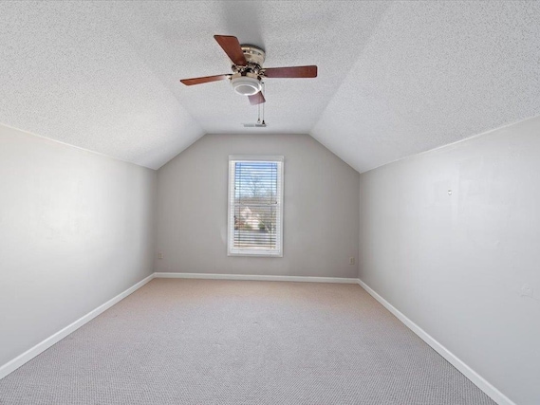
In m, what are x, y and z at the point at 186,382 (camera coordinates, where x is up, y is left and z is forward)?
(-1.34, 0.62, 2.19)

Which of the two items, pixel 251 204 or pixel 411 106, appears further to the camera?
pixel 251 204

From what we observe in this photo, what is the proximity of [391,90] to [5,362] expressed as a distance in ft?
12.2

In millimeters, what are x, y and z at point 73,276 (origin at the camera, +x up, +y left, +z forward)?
(-763, 2026, 2976)

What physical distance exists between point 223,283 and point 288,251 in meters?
1.20

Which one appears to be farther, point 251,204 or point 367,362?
point 251,204

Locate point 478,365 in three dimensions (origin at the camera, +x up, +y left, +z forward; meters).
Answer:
(-1.21, -1.55, 2.28)

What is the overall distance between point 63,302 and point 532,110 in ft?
13.2

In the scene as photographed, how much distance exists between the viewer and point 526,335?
1.91 metres

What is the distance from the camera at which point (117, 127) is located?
3.09 m

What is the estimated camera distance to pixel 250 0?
178 centimetres

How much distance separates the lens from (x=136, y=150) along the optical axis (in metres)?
3.87

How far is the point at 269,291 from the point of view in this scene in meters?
4.43

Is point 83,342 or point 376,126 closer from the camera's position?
point 83,342

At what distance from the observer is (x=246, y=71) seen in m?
2.31

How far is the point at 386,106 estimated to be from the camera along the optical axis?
9.21ft

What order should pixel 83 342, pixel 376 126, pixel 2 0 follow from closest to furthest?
1. pixel 2 0
2. pixel 83 342
3. pixel 376 126

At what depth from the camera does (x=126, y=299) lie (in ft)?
13.0

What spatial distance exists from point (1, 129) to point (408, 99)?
10.4 feet

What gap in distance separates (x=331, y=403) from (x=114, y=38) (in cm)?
291

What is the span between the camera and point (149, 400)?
77.7 inches

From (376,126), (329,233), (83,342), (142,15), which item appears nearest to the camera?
(142,15)

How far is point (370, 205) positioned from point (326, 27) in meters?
3.04
